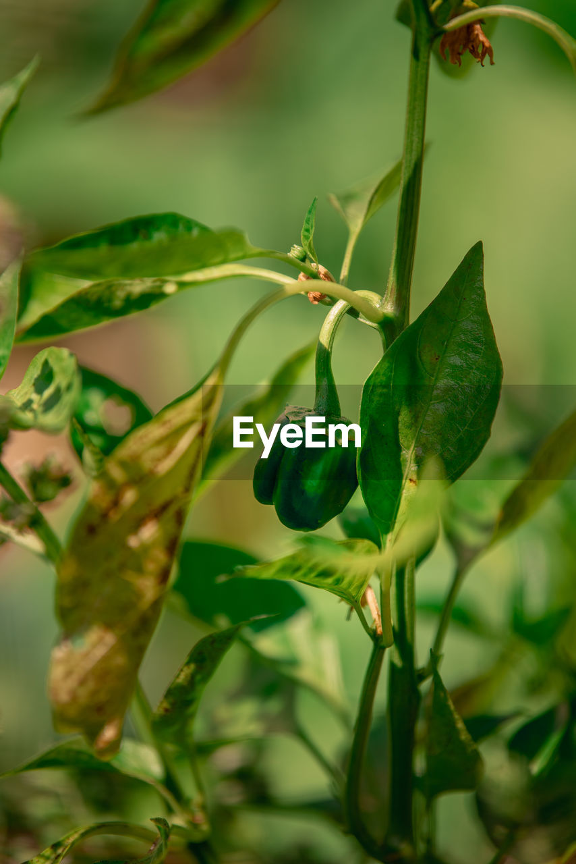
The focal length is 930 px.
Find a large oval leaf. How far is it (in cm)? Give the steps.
Position in the image: (431, 395)
Edges: (376, 523), (480, 246)
Span in pixels = √((480 − 376)² + (523 − 246)²) = 296 px
Physical span ≈ 7.5 cm
Depth = focal length × physical span ÷ span in pixels = 930 × 7.5 ÷ 296 = 23.6 cm
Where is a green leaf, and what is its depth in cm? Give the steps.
Position in the image: (125, 565)
Edges: (73, 731), (215, 370)
Span in pixels = √((215 − 73)² + (731 − 370)²) = 388 px
Physical span ≈ 9.0 cm
Depth = focal length × physical span ÷ span in pixels = 930 × 9.0 ÷ 388 = 21.6 cm
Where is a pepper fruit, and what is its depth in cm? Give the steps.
Position in the image: (305, 466)
Edges: (296, 529), (338, 302)
Span in pixels = √((338 − 296)² + (529 − 302)²) = 231 px
Physical span ≈ 6.2 cm
Depth = focal length × physical span ÷ span in pixels = 930 × 6.2 ÷ 231 = 25.0 cm
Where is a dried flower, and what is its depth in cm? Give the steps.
Position in the image: (467, 43)
Edges: (440, 44), (492, 46)
Span in pixels = √((492 − 440)² + (46 − 44)²) = 52 px
Physical span ≈ 1.4 cm
Depth = focal length × physical span ÷ span in pixels = 930 × 1.4 ÷ 52 = 25.0 cm
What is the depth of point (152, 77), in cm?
28.9
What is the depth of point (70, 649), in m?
0.212
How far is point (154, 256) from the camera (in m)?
0.212
